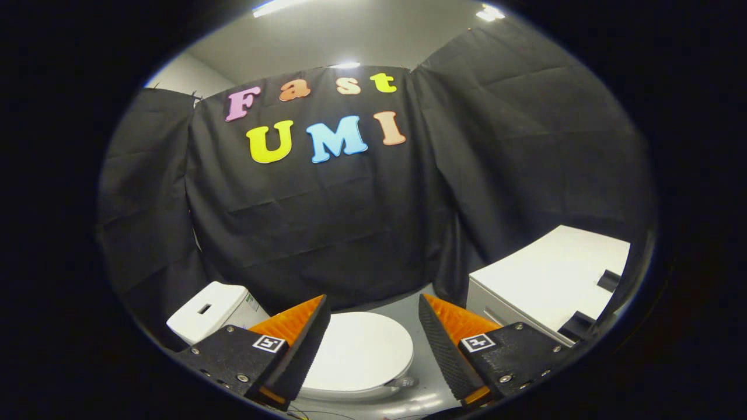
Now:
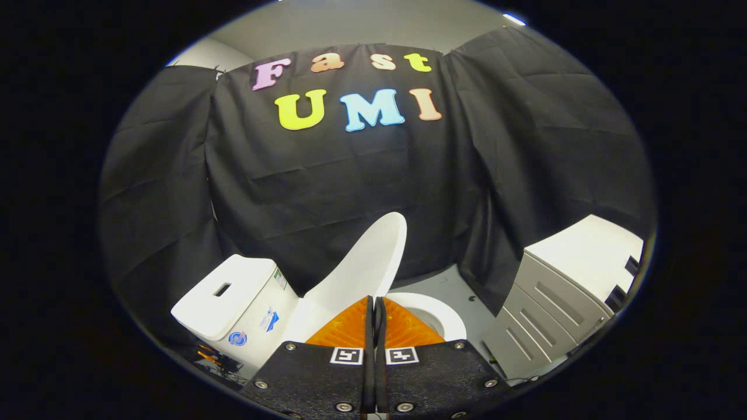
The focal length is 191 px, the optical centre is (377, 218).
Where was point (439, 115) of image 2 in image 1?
[402, 138]
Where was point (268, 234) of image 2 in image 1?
[247, 263]
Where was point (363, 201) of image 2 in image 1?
[331, 230]
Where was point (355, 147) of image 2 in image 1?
[321, 178]
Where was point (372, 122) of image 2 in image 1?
[336, 152]
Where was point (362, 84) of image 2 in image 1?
[327, 112]
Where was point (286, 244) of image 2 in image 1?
[264, 271]
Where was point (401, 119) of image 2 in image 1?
[364, 146]
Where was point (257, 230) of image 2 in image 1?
[237, 259]
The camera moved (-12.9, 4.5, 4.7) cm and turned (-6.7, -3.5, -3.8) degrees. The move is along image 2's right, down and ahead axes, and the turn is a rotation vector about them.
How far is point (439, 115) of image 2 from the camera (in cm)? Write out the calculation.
In image 1: (402, 138)
Lens distortion: too large to triangulate
Estimated depth ≈ 109.8 cm
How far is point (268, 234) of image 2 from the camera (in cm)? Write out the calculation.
In image 1: (247, 263)
Lens distortion: too large to triangulate
Estimated depth ≈ 105.0 cm
